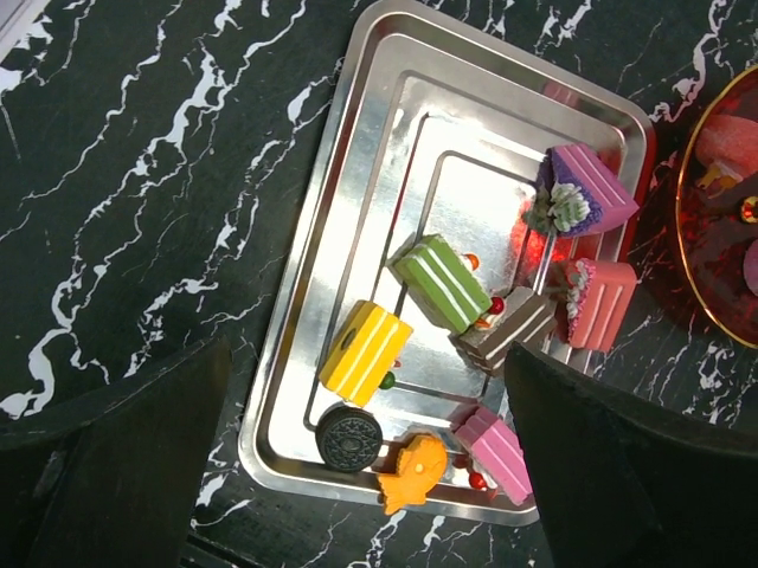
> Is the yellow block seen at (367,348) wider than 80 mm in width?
No.
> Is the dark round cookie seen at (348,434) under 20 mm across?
No.
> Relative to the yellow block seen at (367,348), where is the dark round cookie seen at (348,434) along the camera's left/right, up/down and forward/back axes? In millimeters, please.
13 mm left, 62 mm down, 15 mm forward.
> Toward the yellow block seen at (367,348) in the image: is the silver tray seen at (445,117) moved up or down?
Down.
